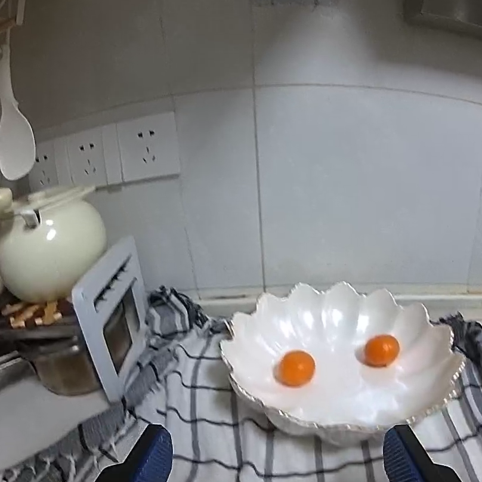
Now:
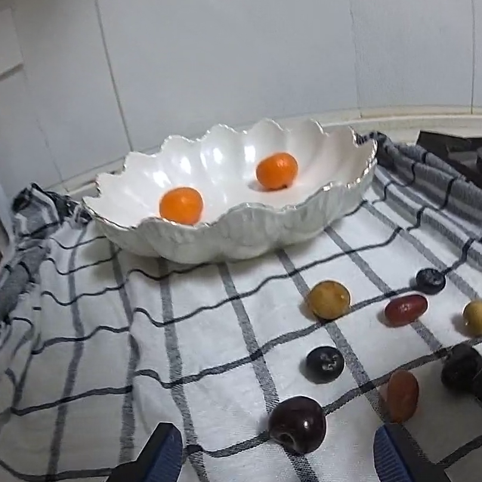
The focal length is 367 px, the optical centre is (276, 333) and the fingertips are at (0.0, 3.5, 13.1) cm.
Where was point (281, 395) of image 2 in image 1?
out of view
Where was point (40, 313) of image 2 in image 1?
[163, 420]
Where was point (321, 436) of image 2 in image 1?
out of view
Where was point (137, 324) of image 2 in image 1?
[245, 474]
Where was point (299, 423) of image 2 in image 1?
out of view
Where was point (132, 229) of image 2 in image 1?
[255, 402]
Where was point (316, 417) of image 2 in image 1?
out of view
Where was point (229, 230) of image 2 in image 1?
[328, 431]
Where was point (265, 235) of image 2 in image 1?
[354, 438]
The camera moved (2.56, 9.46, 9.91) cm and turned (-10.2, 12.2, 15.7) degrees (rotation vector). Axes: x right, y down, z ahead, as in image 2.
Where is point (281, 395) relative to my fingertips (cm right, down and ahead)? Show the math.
In image 1: out of view, so can't triangulate
Estimated depth ≈ 20.5 cm
Right of the camera = (x - centre x) × depth / focal length = (281 - 276) × 20.5 / 367 = 0.3 cm
Down from the camera = (y - centre y) × depth / focal length = (395 - 333) × 20.5 / 367 = 3.5 cm
From the fingertips = (right, down, depth) - fingertips = (0.3, 3.5, 20.5) - (0.0, 3.5, 13.1) = (0.3, 0.0, 7.4) cm
Is that point where the fingertips would close? no
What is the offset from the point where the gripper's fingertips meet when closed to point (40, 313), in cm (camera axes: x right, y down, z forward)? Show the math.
In image 1: (163, 420)
Lens distortion: too large to triangulate
Estimated depth ≈ 28.1 cm
Right of the camera ≈ -21.3 cm
Down from the camera ≈ -1.8 cm
From the fingertips = (right, down, depth) - fingertips = (-21.3, -1.8, 28.1) - (0.0, 3.5, 13.1) = (-21.3, -5.3, 15.0) cm
Is that point where the fingertips would close? no
